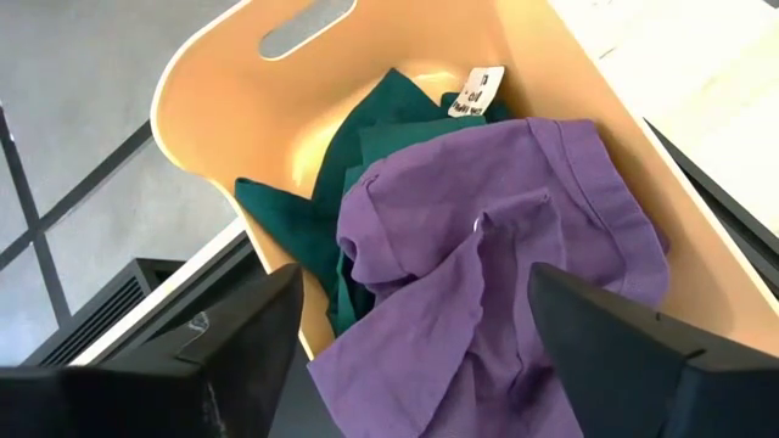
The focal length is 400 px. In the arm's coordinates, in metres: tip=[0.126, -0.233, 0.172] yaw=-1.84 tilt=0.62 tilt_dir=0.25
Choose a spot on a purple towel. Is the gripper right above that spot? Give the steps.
Purple towel: at (487, 280)
Where the gripper would land: (464, 286)
Gap right in the picture ≈ 0.010 m
Gap up in the picture ≈ 0.003 m
Picture right, in the arm's axes = (cos(yaw), sin(yaw)) = (cos(-1.84), sin(-1.84)) = (-0.266, -0.964)
Picture up, in the arm's axes = (-sin(yaw), cos(yaw)) = (0.964, -0.266)
Move = gap right × picture right + gap up × picture up = 0.010 × (-0.266, -0.964) + 0.003 × (0.964, -0.266) = (0.000, -0.010) m
Goal = tip + move = (0.126, -0.233) + (0.000, -0.010) = (0.126, -0.243) m
Distance to move = √(0.000² + (-0.010)²) = 0.010 m
Lined up (within 0.02 m)? 0.010 < 0.02, so yes
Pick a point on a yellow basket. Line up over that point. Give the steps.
Yellow basket: at (207, 110)
Where the gripper would land: (464, 286)
Gap right in the picture ≈ -0.134 m
Gap up in the picture ≈ 0.095 m
Picture right, in the arm's axes = (cos(yaw), sin(yaw)) = (cos(-1.84), sin(-1.84)) = (-0.266, -0.964)
Picture up, in the arm's axes = (-sin(yaw), cos(yaw)) = (0.964, -0.266)
Move = gap right × picture right + gap up × picture up = -0.134 × (-0.266, -0.964) + 0.095 × (0.964, -0.266) = (0.127, 0.104) m
Goal = tip + move = (0.126, -0.233) + (0.127, 0.104) = (0.253, -0.129) m
Distance to move = √(0.127² + 0.104²) = 0.164 m
Lined up before moving (within 0.02 m)? 0.164 ≥ 0.02, so no
